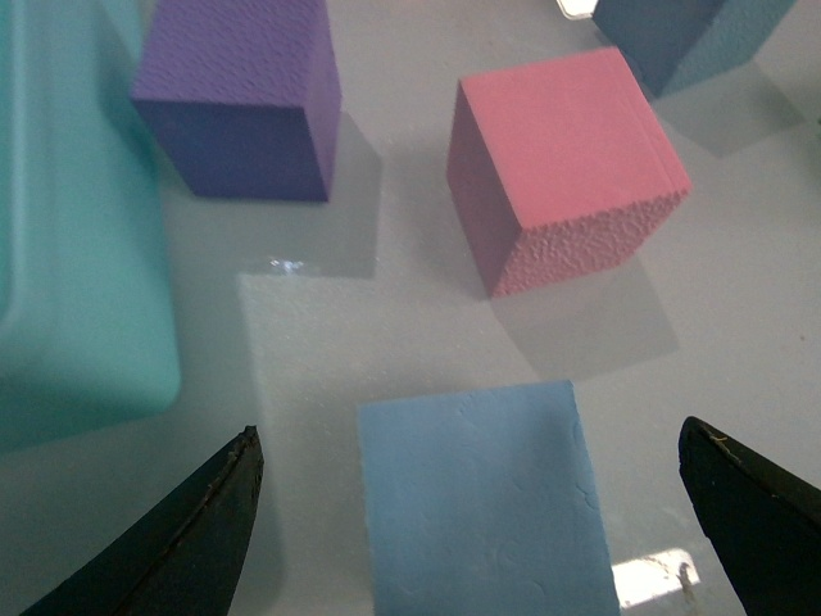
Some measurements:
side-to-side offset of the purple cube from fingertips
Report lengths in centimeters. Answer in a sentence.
The horizontal offset in the image from the tool tip to the purple cube is 6.6 centimeters to the left.
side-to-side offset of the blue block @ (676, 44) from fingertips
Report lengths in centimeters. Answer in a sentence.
The horizontal offset in the image from the tool tip to the blue block @ (676, 44) is 11.2 centimeters to the right.
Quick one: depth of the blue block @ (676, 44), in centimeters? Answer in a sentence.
The distance from the camera to the blue block @ (676, 44) is 22.9 centimeters.
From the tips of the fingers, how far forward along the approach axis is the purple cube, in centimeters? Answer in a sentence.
The axial distance from the jaws to the purple cube is 10.6 centimeters.
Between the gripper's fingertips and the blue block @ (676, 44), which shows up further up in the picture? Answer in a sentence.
In the picture, the blue block @ (676, 44) appears further up.
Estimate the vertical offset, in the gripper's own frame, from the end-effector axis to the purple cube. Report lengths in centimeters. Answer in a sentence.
Aligning the fingers with the purple cube, as seen in the wrist camera, takes a vertical move of 4.8 centimeters up.
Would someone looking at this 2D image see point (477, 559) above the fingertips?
No.
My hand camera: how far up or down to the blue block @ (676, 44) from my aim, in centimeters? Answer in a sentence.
Seen from the wrist camera, the blue block @ (676, 44) sits off the gripper axis vertically, at 6.1 centimeters up.
